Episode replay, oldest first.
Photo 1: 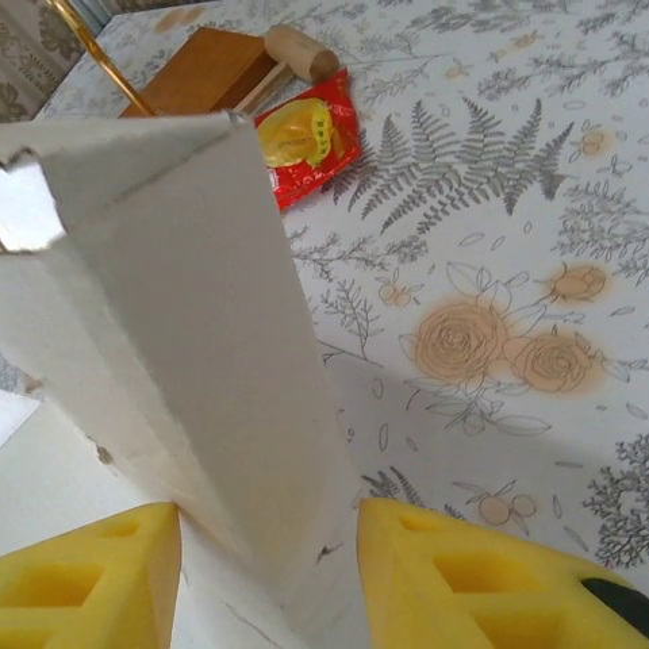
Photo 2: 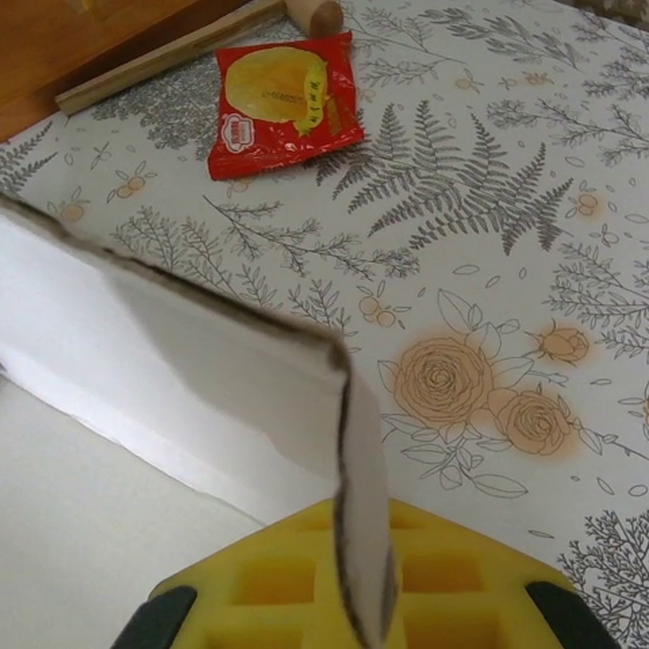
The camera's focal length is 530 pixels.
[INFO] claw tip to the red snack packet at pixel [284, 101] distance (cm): 25.8
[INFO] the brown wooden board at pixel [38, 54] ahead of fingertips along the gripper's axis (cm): 29.1
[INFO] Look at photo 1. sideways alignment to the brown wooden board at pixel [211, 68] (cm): left: 4.2
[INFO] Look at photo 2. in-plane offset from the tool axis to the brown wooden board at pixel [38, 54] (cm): left: 19.1, up: 8.6
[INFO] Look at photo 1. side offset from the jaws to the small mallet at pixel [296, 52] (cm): right: 2.7
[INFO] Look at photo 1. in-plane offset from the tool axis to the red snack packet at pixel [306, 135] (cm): right: 3.1, up: 3.6
